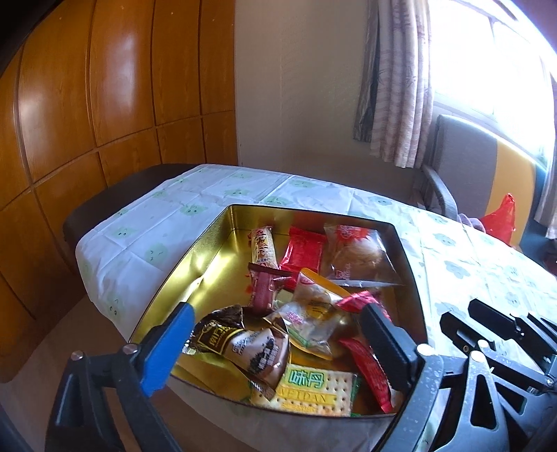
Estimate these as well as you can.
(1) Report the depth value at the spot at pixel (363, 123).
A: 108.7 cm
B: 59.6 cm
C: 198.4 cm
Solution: A
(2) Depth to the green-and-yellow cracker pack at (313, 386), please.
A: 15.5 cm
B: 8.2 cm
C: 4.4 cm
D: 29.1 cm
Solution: A
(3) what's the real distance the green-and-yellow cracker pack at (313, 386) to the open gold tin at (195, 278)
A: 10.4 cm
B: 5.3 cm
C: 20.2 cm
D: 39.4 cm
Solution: C
